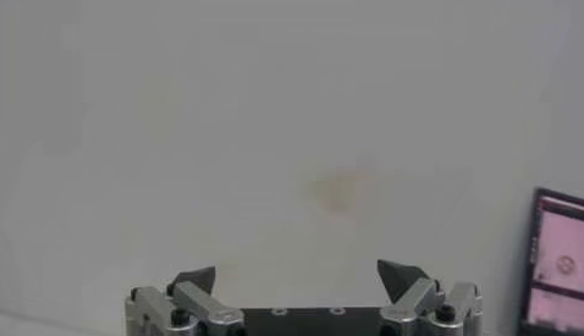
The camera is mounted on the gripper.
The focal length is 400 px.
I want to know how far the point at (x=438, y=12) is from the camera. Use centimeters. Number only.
67
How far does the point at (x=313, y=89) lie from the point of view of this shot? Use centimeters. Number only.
65
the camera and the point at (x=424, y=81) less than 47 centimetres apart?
no
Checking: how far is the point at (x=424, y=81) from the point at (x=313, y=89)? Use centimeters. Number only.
18
